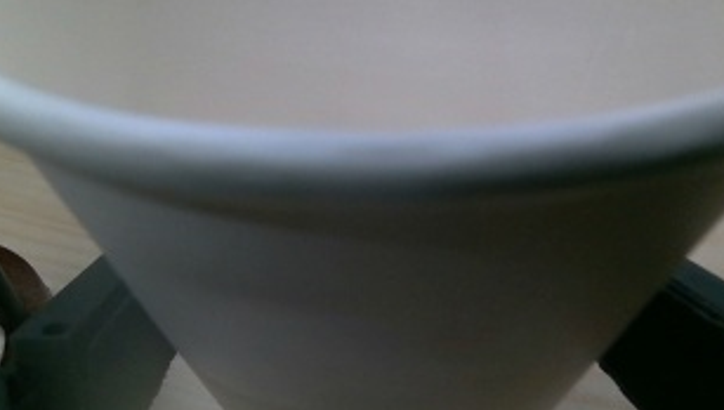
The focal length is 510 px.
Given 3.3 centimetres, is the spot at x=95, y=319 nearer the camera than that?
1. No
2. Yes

1

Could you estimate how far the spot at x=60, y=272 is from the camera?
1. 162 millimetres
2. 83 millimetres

1

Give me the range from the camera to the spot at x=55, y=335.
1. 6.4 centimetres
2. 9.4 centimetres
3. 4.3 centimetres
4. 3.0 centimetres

1

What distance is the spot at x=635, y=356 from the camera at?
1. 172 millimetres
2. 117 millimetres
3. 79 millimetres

3

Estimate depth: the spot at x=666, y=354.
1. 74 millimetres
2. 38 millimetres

1

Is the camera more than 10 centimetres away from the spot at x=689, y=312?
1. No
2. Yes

1

